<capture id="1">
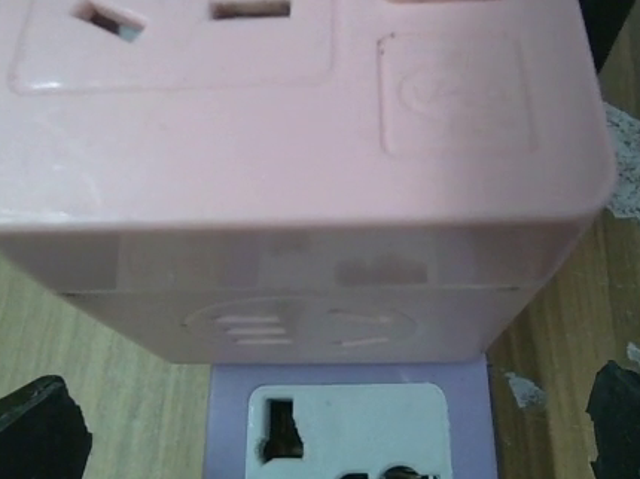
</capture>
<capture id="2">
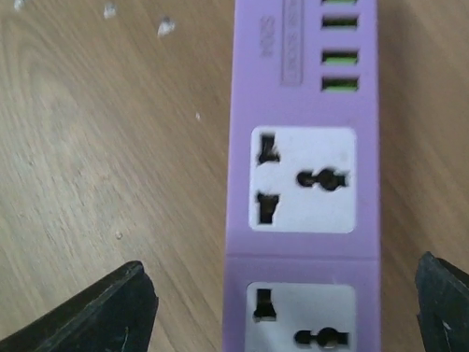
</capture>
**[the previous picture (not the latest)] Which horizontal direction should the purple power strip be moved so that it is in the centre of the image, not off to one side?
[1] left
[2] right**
[1] left

